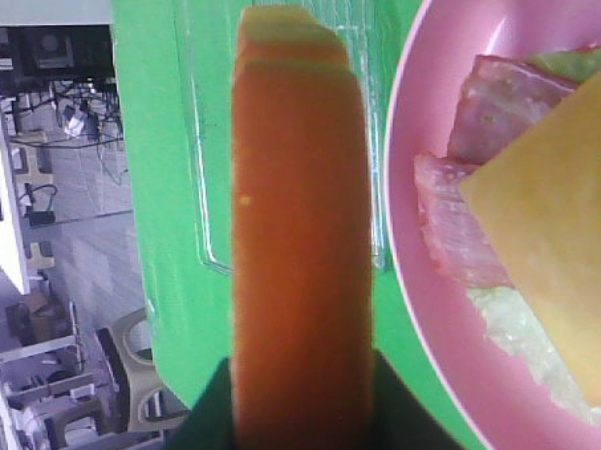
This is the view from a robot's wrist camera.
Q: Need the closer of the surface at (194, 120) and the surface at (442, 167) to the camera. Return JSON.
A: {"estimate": "surface at (442, 167)"}
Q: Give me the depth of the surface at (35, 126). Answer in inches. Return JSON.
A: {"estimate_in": 146.2}
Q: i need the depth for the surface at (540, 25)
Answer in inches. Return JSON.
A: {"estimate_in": 9.0}
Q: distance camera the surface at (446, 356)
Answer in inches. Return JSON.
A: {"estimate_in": 10.2}
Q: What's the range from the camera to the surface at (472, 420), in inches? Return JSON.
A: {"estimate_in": 9.7}
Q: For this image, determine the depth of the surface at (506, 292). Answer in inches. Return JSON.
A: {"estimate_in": 9.0}
